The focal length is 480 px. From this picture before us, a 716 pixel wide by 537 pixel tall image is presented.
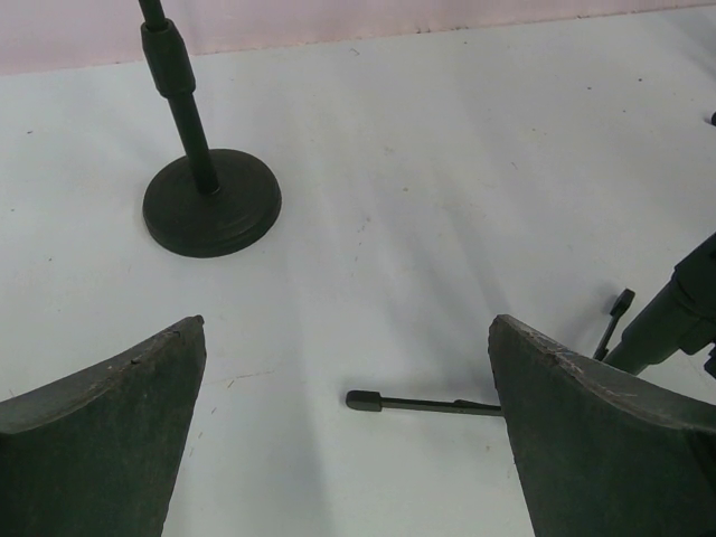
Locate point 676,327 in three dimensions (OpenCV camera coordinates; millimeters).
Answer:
(113, 21, 171)

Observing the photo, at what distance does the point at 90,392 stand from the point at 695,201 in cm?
47.3

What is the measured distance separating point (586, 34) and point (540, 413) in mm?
604

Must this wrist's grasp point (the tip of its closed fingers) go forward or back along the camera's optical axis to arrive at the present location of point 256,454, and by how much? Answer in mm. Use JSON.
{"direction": "forward", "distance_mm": 132}

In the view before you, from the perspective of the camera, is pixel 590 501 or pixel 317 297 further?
pixel 317 297

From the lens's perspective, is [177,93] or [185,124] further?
[185,124]

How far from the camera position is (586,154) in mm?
443

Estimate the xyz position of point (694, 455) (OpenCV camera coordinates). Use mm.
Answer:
(43, 24, 61)

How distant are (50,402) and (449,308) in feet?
0.940

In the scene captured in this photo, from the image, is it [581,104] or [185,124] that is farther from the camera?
[581,104]

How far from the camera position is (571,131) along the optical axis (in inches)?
18.26

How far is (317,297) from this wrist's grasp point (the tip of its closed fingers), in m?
0.199

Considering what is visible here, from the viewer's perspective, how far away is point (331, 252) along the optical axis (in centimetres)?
37.1

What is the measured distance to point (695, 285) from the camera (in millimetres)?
157

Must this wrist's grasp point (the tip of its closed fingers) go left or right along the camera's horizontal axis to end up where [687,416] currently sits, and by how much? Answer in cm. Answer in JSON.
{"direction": "right", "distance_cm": 5.4}

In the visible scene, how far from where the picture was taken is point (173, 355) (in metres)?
0.122

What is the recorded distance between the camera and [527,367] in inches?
4.64

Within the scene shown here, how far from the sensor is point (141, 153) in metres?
0.435

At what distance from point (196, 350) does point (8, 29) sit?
548 millimetres

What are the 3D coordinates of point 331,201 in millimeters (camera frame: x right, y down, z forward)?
(-22, -56, 403)

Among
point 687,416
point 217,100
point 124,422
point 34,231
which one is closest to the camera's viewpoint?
point 687,416

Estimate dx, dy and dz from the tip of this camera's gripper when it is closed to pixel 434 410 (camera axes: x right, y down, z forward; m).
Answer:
(0.050, 0.068, 0.147)

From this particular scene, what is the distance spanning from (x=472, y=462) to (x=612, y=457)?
217 mm

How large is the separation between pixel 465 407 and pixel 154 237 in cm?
26.2

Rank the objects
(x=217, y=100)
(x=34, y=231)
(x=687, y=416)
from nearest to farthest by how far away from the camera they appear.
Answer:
(x=687, y=416), (x=34, y=231), (x=217, y=100)

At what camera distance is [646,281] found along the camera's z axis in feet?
1.179

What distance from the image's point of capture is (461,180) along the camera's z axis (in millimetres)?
421
